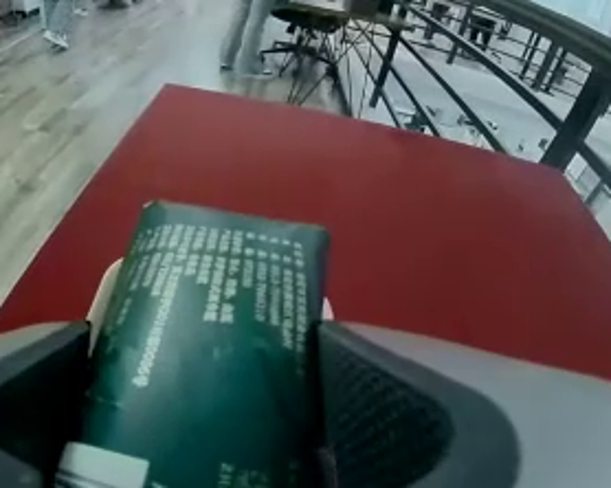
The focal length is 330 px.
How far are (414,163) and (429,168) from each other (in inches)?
1.12

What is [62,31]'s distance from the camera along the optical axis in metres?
2.08

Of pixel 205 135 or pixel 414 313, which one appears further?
pixel 205 135

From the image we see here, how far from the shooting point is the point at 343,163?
0.50 m

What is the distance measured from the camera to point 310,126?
21.41 inches

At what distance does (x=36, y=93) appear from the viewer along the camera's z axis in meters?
1.62

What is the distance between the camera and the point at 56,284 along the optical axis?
0.815 feet

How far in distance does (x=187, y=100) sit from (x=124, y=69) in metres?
2.35

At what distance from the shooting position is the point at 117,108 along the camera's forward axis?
1770 millimetres

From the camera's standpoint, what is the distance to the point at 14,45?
1967 mm

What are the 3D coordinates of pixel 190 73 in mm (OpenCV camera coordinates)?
(-894, -1391, 2341)

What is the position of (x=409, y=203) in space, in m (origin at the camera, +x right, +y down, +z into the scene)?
(0.147, -0.053, 0.477)

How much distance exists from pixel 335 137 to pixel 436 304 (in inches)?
11.94

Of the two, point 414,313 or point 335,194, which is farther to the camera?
point 335,194

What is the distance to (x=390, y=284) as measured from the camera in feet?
1.23

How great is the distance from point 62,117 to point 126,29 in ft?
6.54

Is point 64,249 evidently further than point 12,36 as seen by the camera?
No

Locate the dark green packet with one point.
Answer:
(207,333)
